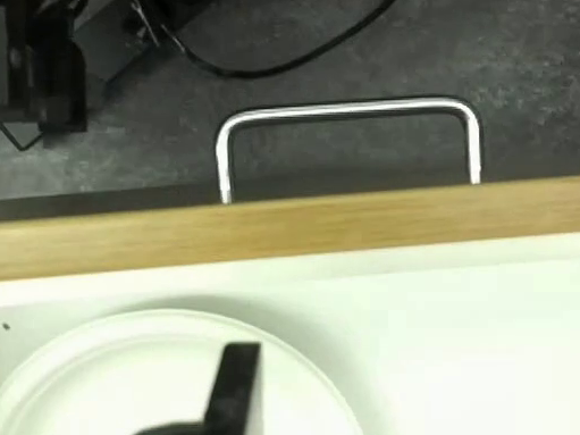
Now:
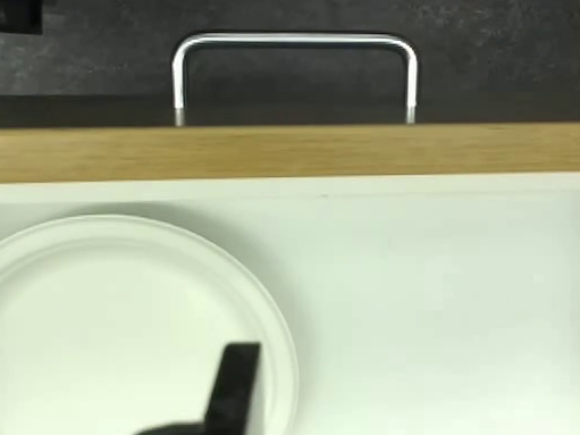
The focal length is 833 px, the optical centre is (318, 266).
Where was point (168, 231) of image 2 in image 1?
[222, 324]
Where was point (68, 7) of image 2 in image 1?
[127, 119]
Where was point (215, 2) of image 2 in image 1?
[270, 103]
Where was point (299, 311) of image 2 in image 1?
[369, 405]
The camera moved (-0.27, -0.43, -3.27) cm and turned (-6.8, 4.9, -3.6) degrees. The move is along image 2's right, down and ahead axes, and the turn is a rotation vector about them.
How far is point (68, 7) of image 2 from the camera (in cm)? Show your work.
Match in image 1: (127, 119)
Lens distortion: small
With the camera's turn undone = (127, 119) rotated by (6.8, -4.9, 3.6) degrees = (57, -5)
Parallax in y = -5 - 7 = -12 px
Pixels from centre = -5 - 266 = -271 px
Depth = (focal length * move down - pixels from centre * move ahead) / parallax = (833 * (-0.43) - (-271) * (-3.27)) / (-12) = (-358.19 - 886.17) / (-12) = -1244.36 / (-12) = 103.7 cm
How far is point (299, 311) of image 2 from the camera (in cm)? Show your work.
Match in image 1: (369, 405)
Lens distortion: small
With the camera's turn undone = (369, 405) rotated by (6.8, -4.9, 3.6) degrees = (292, 305)
Parallax in x = 292 - 299 = -7 px, too small to triangulate
Depth: about 43.9 cm
